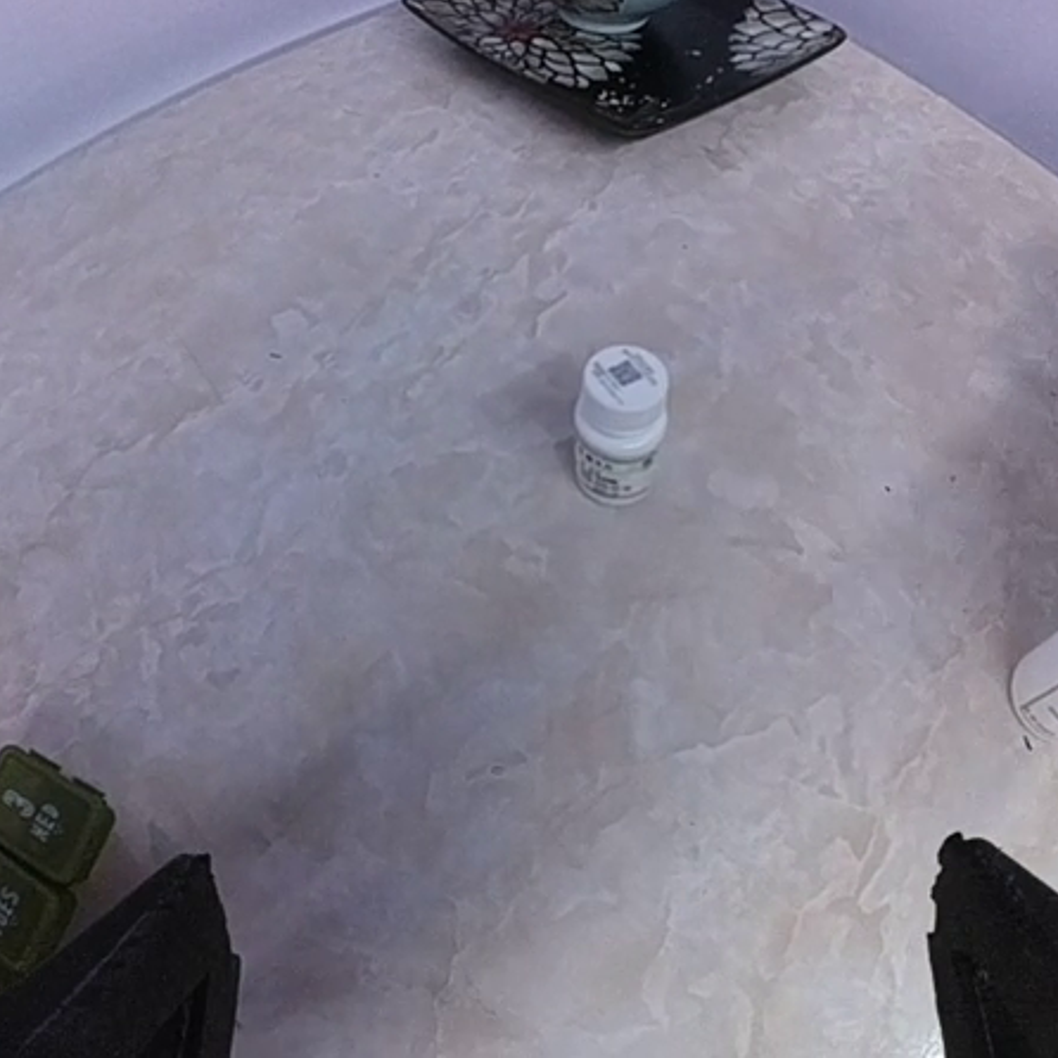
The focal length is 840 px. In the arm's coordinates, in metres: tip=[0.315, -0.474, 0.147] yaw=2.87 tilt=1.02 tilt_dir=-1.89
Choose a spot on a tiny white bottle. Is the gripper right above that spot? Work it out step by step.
Tiny white bottle: at (622, 399)
Spot straight below the gripper: (546, 938)
Gap right in the image: about 0.022 m
Gap up in the image: about 0.145 m
Image right, in the arm's axes = (cos(yaw), sin(yaw)) = (cos(2.87), sin(2.87)) = (-0.963, 0.268)
Image up, in the arm's axes = (-sin(yaw), cos(yaw)) = (-0.268, -0.963)
Move = gap right * image right + gap up * image up = 0.022 * (-0.963, 0.268) + 0.145 * (-0.268, -0.963) = (-0.060, -0.134) m
Target = tip + move = (0.315, -0.474) + (-0.060, -0.134) = (0.255, -0.608) m
Length of the move = sqrt((-0.060)^2 + (-0.134)^2) = 0.147 m
Lined up (within 0.02 m)? 0.147 >= 0.02, so no
